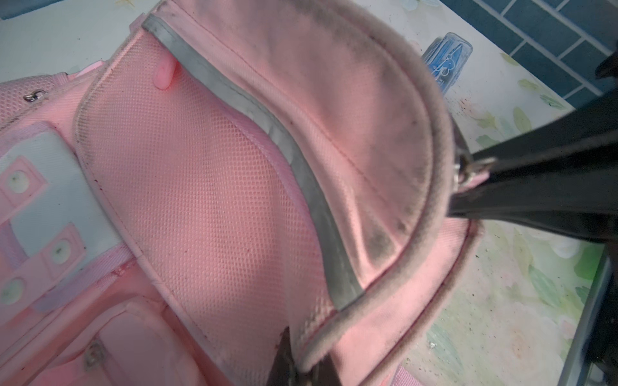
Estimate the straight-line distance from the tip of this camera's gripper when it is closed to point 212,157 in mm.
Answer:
96

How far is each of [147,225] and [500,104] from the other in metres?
0.494

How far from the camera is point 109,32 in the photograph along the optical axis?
10.85 inches

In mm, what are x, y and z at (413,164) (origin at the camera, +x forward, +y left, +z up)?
(66, -34, 13)

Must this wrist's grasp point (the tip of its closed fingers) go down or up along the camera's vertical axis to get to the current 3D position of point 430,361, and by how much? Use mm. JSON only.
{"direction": "down", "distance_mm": 87}

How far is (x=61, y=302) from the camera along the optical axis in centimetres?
15.2

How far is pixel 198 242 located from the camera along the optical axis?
12.1 centimetres

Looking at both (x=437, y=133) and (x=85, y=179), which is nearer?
(x=437, y=133)

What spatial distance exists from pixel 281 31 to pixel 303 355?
0.375ft

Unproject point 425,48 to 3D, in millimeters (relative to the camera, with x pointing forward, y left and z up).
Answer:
(360, -208, 252)

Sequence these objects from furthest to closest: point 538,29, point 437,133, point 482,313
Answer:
point 538,29, point 482,313, point 437,133

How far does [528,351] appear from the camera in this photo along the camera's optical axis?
22.8 cm

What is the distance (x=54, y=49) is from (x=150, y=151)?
26.0 cm

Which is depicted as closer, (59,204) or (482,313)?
(59,204)

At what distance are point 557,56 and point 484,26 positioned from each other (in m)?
0.134

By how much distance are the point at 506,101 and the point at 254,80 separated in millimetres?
447

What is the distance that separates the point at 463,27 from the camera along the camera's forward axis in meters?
0.396

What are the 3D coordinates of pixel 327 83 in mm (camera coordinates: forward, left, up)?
(79, -10, 43)

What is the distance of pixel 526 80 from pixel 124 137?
1.916ft

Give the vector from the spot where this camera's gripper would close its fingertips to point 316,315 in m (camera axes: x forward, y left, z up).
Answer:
(-0.017, -0.006, 0.016)

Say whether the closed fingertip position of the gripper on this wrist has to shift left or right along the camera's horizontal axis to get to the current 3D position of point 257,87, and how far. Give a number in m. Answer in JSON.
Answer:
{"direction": "left", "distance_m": 0.019}

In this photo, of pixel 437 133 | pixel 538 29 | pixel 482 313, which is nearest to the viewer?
pixel 437 133

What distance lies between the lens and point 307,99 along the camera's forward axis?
0.085 metres

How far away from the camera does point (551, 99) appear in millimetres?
368

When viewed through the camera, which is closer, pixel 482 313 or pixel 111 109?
pixel 111 109

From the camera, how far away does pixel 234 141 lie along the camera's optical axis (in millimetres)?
110

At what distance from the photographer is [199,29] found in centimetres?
11.7
